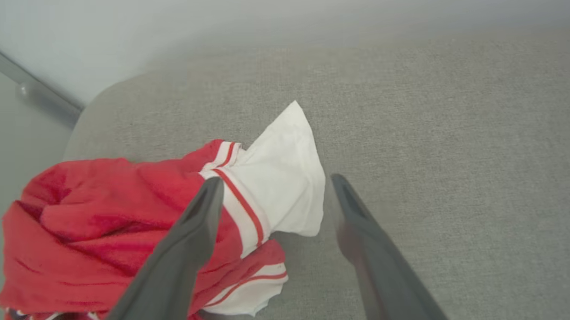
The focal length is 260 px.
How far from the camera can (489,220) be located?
7.43 inches

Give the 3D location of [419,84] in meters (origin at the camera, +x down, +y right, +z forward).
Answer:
(-0.074, 0.132, 0.255)

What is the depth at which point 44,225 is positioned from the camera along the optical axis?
146mm

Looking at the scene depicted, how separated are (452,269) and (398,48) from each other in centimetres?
22.7

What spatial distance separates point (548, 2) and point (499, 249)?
1.543ft

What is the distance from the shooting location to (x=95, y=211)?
141 mm

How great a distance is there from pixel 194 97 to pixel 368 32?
1.031ft

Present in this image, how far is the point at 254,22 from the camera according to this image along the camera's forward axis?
41.4 centimetres

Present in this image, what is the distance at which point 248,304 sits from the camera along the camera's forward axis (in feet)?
0.589

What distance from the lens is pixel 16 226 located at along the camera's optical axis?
14.9 cm

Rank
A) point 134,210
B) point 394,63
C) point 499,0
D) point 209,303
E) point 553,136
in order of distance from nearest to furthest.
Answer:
point 134,210 < point 209,303 < point 553,136 < point 394,63 < point 499,0

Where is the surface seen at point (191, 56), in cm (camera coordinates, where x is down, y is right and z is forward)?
(-18.3, -16.5, 46.8)

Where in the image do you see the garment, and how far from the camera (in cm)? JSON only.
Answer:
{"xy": [107, 225], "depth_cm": 14.1}

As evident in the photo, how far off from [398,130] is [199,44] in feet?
1.201

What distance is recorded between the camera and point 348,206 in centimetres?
8.5

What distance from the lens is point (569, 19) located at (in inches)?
16.58

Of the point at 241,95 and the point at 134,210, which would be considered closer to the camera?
the point at 134,210

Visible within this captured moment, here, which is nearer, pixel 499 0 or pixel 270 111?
pixel 270 111
